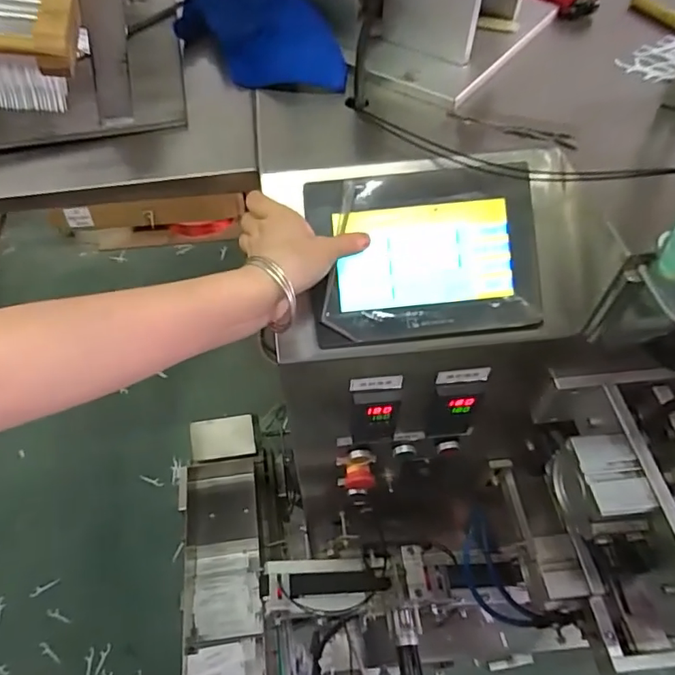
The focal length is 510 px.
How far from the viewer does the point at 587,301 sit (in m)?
0.478

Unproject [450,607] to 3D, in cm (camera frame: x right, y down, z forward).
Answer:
(19.0, 45.8, 87.0)

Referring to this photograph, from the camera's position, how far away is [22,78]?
40.9 cm

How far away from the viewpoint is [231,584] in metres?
0.900

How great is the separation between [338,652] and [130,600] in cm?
53.1

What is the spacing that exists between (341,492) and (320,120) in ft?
1.993

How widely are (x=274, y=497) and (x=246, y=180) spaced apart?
72.0cm

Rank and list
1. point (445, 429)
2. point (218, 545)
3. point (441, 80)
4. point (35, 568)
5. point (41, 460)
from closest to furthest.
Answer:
point (441, 80), point (445, 429), point (218, 545), point (35, 568), point (41, 460)

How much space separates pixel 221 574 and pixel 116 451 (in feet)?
2.122

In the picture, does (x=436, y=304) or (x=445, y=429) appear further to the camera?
(x=445, y=429)

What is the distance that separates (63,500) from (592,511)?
133.3 cm

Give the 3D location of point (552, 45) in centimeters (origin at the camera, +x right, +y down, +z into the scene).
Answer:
(24.2, -33.2, 60.6)

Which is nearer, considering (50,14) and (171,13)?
(50,14)

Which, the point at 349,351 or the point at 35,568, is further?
the point at 35,568

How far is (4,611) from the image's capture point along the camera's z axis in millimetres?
1180

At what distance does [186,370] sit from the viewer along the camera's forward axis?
1.474 m

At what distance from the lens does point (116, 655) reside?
1121mm

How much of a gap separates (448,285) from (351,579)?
0.578 meters

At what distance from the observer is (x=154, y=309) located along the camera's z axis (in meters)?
0.343

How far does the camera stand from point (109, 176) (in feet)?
1.517

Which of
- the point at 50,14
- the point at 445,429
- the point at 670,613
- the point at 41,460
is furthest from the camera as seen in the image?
the point at 41,460

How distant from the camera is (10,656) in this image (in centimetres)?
112.3

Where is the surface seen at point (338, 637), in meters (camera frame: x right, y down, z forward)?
(0.000, 0.619, 1.041)
